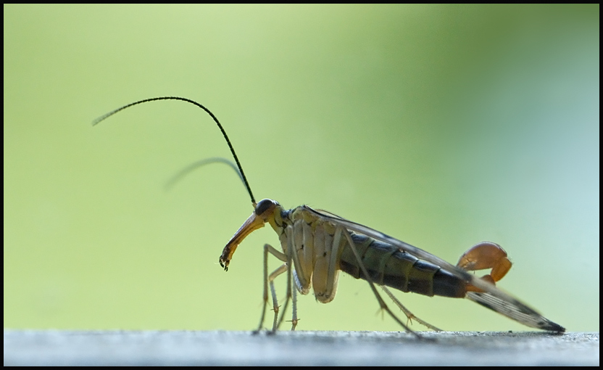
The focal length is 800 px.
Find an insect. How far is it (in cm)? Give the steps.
Position in the image: (364, 260)
Edge pixels: (93, 122), (564, 329)
Span in the image = sqrt((564 - 93)^2 + (329 - 122)^2) = 514 px
Real span ≈ 2.6 cm
Depth = focal length * real span / span in the image = 800 * 2.6 / 514 = 4.0 cm
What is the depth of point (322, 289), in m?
0.042
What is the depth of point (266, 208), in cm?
4.3
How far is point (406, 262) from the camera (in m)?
0.039
